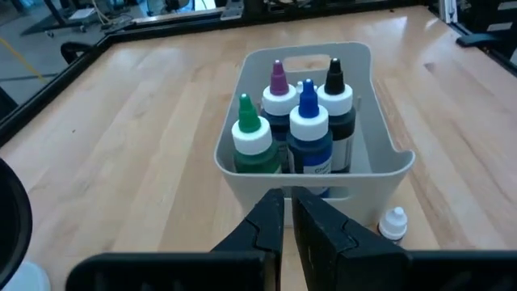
Is the food coloring bottles located at x=292, y=121 on the gripper's right or left side? Answer in a sentence. -> Relative to my fingers, the food coloring bottles located at x=292, y=121 is on my right.
Does the TCP fall short of the food coloring bottles located at x=292, y=121 after 0.054 m along its heading? (yes/no) -> Yes
